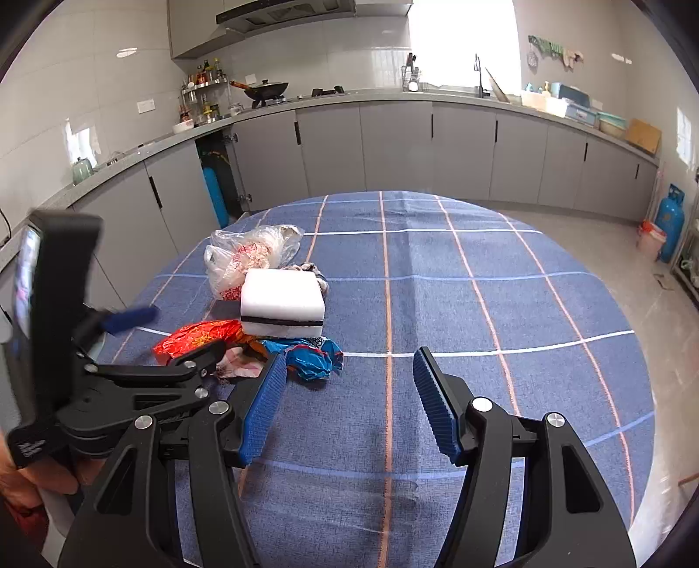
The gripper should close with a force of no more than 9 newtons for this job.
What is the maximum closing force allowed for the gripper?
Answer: The maximum closing force is 9 newtons.
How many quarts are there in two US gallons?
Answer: There are eight quarts in two US gallons.
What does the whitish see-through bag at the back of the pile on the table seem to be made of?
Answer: Thin plastic
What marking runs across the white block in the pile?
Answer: A dark stripe
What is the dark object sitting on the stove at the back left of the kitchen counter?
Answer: It is a wok or frying pan.
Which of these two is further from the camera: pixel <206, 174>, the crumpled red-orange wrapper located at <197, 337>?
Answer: Pixel <206, 174>
